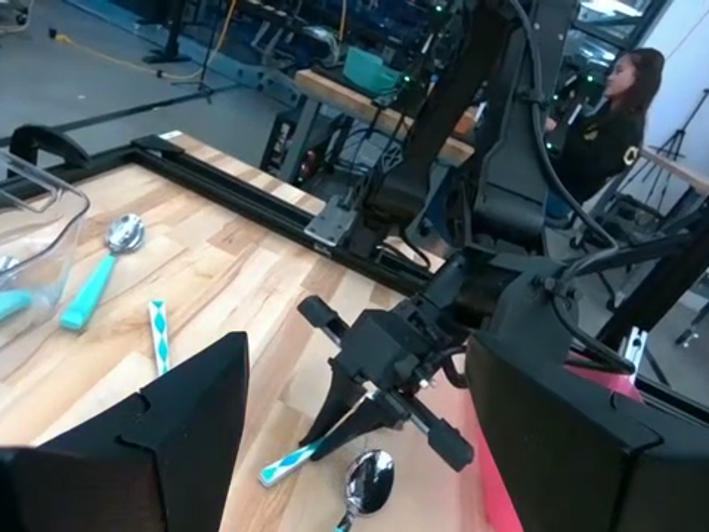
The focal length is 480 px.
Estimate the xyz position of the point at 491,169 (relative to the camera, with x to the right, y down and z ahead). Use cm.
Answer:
(10.4, -7.4, 37.8)

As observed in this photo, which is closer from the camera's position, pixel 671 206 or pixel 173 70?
pixel 173 70

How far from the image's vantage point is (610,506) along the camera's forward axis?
65 millimetres

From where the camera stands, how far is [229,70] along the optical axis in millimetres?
4481

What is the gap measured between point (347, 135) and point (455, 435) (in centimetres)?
270.2

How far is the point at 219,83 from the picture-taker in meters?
4.235

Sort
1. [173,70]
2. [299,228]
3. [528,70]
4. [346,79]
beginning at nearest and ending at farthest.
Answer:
[528,70] → [299,228] → [346,79] → [173,70]

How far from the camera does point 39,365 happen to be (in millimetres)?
350

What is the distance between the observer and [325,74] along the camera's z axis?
203.5 centimetres

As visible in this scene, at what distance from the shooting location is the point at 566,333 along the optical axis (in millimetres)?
321

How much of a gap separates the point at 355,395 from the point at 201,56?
4.856 m

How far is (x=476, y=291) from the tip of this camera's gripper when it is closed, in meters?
0.246

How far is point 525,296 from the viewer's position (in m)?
0.314

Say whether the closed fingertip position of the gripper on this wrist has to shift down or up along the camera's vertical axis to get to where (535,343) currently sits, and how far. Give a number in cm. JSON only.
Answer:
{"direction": "down", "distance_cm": 2.9}

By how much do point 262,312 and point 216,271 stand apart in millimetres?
80

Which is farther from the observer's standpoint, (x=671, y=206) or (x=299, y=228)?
(x=671, y=206)

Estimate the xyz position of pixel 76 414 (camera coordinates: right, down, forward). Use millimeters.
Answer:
(-203, 109, 331)

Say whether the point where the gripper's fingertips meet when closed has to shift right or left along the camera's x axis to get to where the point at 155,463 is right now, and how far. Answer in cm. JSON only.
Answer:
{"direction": "left", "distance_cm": 2.5}

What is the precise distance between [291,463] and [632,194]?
16.238 feet

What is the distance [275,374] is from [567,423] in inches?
15.85

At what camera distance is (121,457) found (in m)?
0.052

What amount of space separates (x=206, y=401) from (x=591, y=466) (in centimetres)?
5.7

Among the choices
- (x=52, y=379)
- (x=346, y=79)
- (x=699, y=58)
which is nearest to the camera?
(x=52, y=379)

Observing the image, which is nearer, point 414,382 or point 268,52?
point 414,382

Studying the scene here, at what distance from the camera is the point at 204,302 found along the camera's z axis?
0.496 meters

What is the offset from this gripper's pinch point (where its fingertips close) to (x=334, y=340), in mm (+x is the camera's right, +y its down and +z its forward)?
(-19, 44, 303)

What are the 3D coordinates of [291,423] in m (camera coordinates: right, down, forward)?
(-0.055, 0.137, 0.413)
